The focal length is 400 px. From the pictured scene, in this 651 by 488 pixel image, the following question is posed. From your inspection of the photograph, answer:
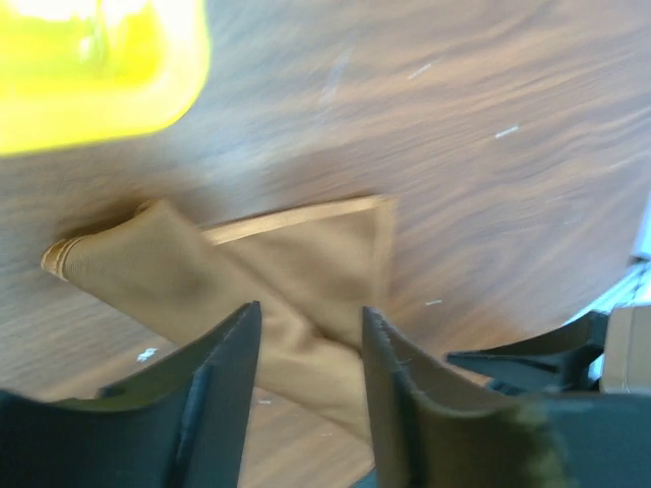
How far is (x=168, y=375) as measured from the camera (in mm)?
81

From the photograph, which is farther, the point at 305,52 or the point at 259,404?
the point at 259,404

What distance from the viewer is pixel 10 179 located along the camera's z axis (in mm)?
137

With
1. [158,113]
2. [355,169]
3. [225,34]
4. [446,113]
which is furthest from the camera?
[446,113]

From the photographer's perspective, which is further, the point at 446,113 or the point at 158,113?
the point at 446,113

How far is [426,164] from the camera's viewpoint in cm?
25.4

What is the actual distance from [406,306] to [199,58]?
23.6 cm

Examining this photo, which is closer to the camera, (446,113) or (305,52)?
(305,52)

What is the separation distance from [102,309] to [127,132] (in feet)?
0.344

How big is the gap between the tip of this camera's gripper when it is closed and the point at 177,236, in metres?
0.065

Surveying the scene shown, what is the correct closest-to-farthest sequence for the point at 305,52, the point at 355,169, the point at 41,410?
the point at 41,410
the point at 305,52
the point at 355,169

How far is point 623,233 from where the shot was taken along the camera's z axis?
0.522m

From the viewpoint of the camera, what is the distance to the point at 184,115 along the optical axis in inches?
6.37

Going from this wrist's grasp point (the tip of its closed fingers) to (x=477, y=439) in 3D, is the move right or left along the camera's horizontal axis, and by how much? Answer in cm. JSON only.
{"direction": "right", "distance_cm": 2.5}

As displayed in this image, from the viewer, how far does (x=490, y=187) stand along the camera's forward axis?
305mm

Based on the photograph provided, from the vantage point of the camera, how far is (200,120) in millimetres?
166

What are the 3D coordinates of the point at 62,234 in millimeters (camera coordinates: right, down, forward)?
(-105, -5, 152)

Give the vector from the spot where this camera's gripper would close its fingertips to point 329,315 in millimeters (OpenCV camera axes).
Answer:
(6, 19, 105)

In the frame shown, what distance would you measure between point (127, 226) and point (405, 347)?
4.64 inches

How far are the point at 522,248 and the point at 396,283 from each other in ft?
0.538

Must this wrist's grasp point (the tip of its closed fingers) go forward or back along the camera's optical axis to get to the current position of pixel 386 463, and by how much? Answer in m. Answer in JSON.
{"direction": "back", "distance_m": 0.058}

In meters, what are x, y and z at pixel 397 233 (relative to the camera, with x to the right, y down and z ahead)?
(0.043, -0.009, 0.263)

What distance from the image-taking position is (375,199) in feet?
0.789

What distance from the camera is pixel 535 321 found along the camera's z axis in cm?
45.6

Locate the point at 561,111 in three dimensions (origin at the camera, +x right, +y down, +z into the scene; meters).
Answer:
(0.190, -0.113, 0.325)

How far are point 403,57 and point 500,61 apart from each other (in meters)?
0.089

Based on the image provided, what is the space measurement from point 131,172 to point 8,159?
1.52 inches
